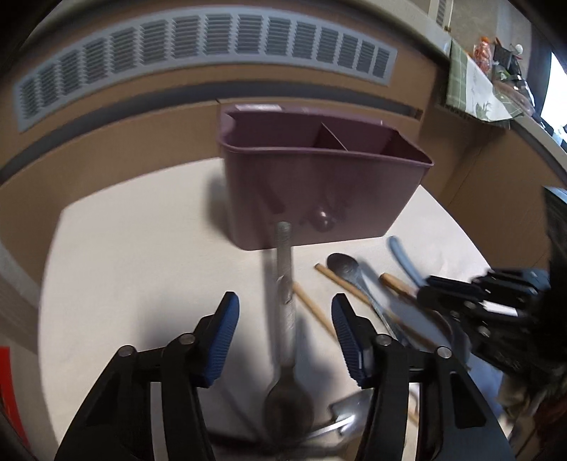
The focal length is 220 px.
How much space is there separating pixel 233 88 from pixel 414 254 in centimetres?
30.3

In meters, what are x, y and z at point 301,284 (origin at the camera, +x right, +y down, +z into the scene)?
(0.014, 0.038, 0.182)

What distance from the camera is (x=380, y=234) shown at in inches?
8.98

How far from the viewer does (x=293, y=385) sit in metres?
0.119

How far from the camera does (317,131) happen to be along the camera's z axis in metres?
0.191

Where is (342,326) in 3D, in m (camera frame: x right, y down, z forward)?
(0.027, 0.041, 0.095)

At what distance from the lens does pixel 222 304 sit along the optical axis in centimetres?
10.0

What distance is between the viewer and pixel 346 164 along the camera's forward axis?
139 millimetres

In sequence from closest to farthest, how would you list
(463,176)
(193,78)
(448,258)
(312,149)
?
1. (312,149)
2. (193,78)
3. (448,258)
4. (463,176)

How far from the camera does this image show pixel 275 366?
0.136 meters

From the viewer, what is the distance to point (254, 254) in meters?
0.196

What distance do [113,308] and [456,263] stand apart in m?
0.386

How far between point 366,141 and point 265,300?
0.626 feet

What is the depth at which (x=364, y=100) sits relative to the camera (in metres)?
0.309

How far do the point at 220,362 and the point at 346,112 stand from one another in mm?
375

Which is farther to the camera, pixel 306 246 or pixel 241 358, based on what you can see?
pixel 306 246

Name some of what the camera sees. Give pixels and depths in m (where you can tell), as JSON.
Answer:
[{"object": "mauve plastic caddy", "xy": [319, 184], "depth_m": 0.151}, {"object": "long grey louvred vent", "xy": [206, 46]}, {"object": "long metal spoon", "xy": [286, 319], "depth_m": 0.138}, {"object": "dark metal spoon", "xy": [346, 268], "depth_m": 0.196}, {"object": "white tabletop", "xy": [142, 255], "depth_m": 0.175}]

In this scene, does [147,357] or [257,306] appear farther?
[257,306]
